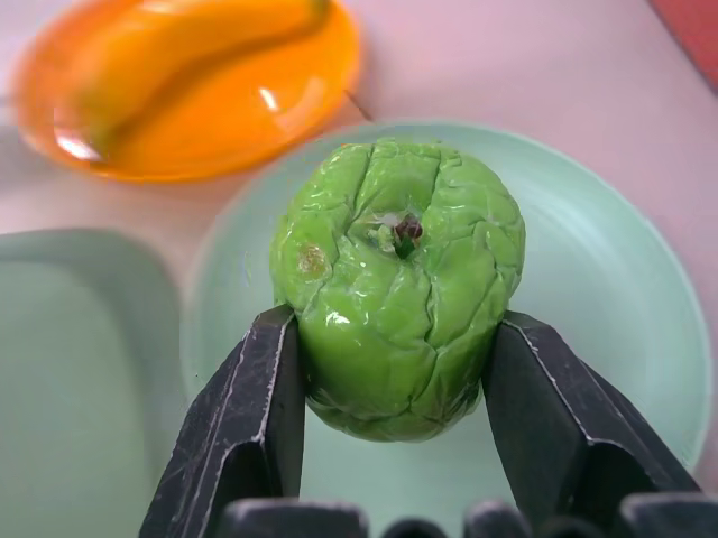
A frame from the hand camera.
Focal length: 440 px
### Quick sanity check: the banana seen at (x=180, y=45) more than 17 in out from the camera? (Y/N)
N

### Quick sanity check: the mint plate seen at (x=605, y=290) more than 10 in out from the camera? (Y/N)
N

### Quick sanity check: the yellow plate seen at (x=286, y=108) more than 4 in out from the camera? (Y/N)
Y

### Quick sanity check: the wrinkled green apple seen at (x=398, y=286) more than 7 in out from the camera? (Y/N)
N

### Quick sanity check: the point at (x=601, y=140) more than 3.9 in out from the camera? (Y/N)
Y

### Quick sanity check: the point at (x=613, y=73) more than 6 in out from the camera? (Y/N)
Y

